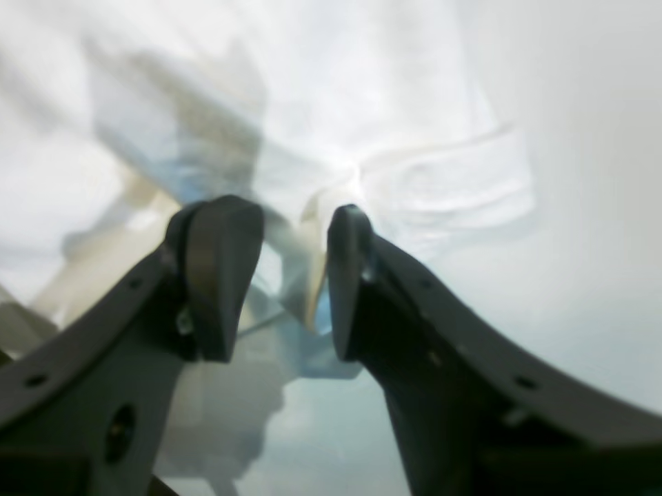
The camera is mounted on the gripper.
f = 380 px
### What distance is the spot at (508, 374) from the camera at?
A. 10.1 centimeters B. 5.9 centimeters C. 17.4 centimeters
B

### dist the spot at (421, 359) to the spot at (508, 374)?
1.6 centimeters

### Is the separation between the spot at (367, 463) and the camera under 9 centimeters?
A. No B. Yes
A

